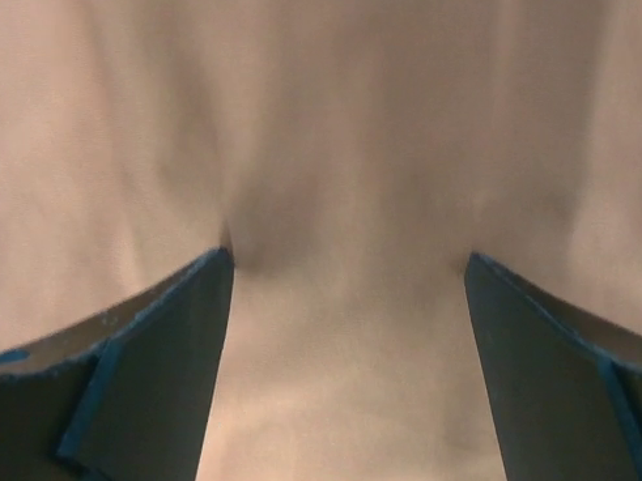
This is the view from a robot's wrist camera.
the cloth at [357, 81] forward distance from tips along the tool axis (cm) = 3.0
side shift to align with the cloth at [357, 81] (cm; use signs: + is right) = 0.4
